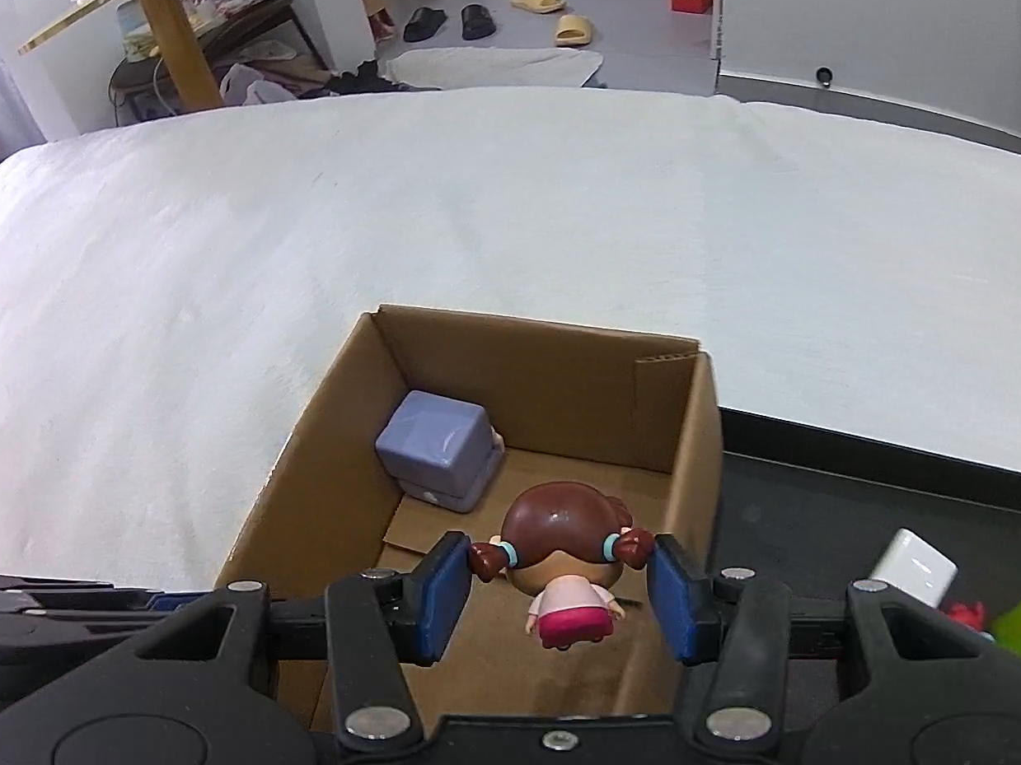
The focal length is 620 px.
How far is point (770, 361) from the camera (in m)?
0.347
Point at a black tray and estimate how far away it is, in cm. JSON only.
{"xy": [914, 507], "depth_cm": 27.7}
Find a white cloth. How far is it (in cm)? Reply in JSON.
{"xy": [543, 211], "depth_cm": 45.1}
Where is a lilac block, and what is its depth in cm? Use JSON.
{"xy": [440, 451], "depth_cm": 26.9}
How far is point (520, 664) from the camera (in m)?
0.252
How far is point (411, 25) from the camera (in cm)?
176.8
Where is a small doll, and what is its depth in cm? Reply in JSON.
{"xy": [561, 544], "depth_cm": 13.4}
